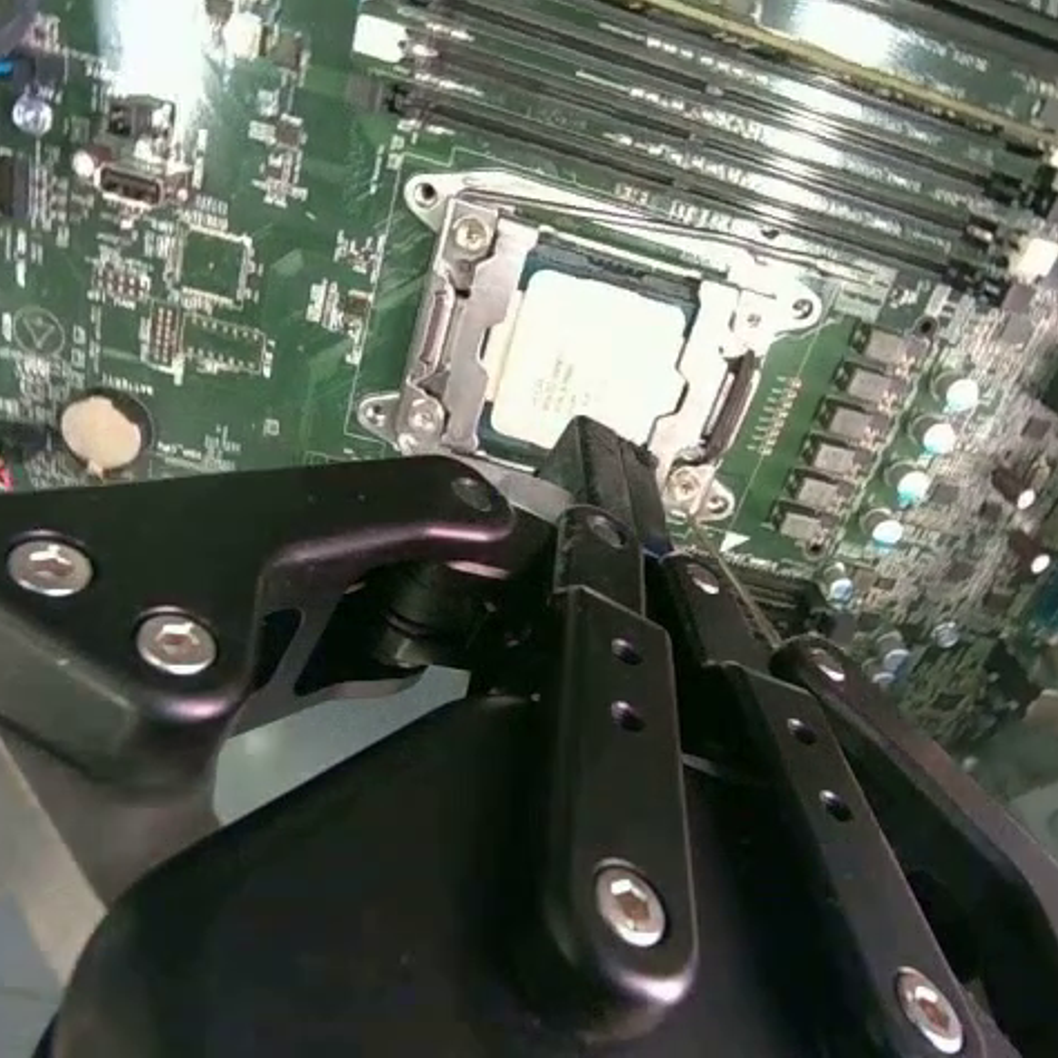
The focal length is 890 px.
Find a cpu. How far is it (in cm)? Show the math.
Pixel: (585, 364)
Opposite edges: (493, 342), (679, 395)
Span in the image = √((679 - 493)² + (395 - 342)²) = 193 px
Physical span ≈ 4.8 cm
Depth = focal length · physical span / span in the image = 890 · 4.8 / 193 = 22.1 cm
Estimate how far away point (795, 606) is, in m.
0.254
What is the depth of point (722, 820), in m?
0.085
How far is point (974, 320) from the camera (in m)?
0.220
